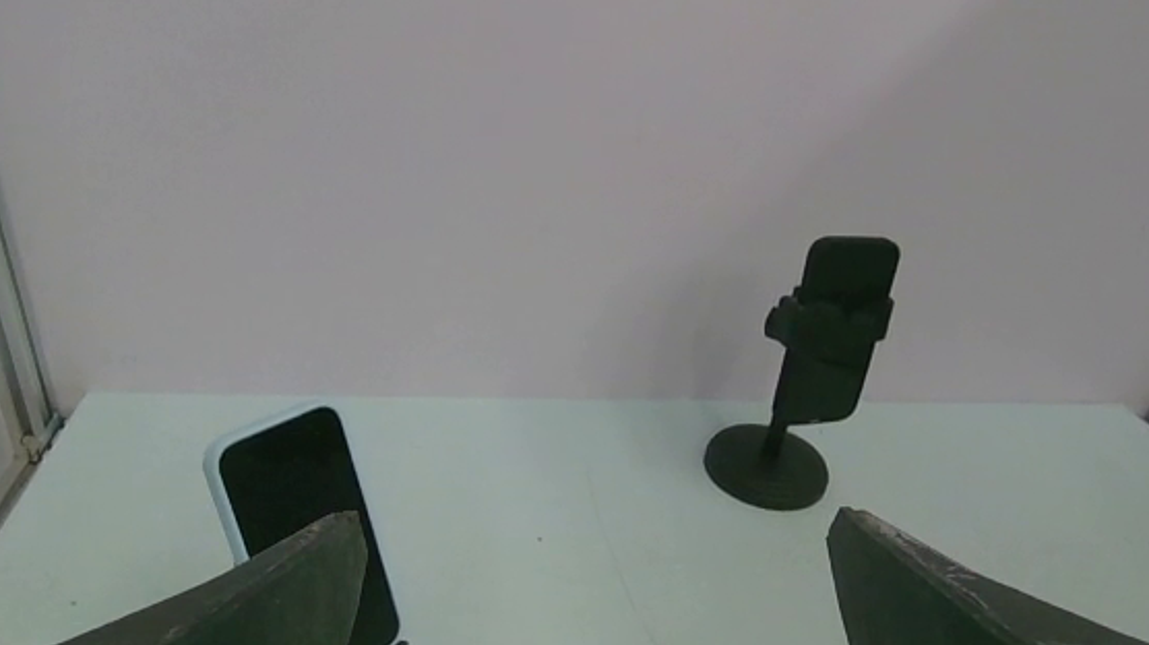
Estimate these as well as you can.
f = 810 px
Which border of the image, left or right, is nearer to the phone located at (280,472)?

Left.

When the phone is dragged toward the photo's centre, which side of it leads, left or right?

Right.

